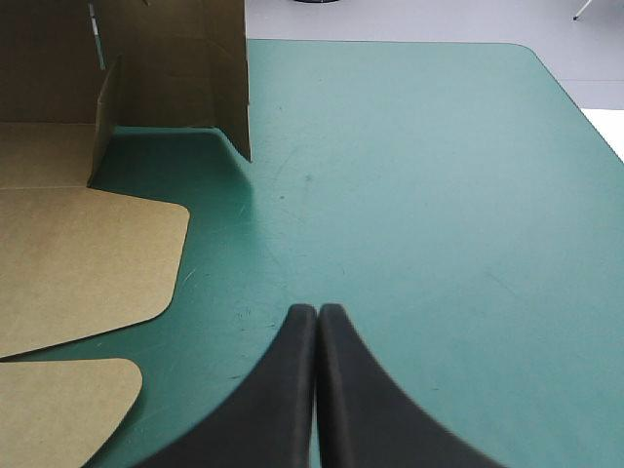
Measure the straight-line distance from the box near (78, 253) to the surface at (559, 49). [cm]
about 103.3 centimeters
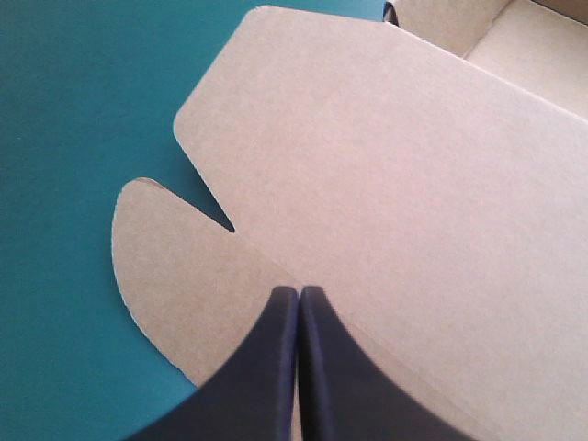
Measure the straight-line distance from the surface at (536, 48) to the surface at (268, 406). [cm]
about 45.0 centimeters
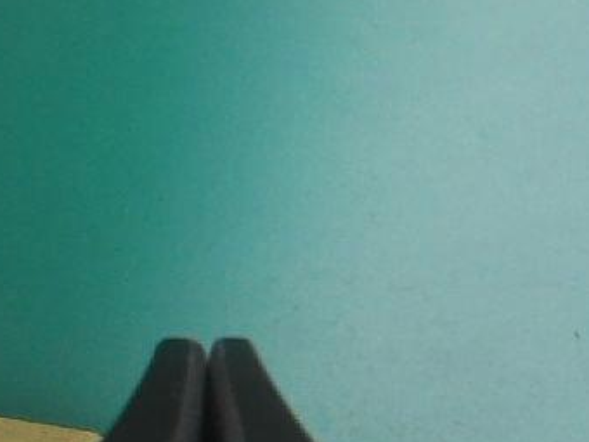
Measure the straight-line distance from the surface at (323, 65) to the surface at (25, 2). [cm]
about 15.8 centimeters
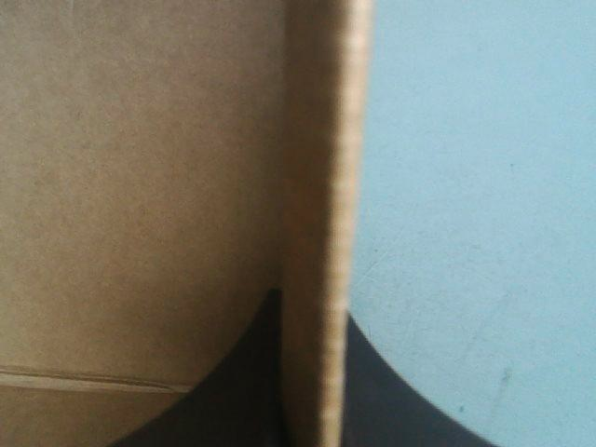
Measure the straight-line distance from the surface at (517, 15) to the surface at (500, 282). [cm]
about 20.3 centimeters
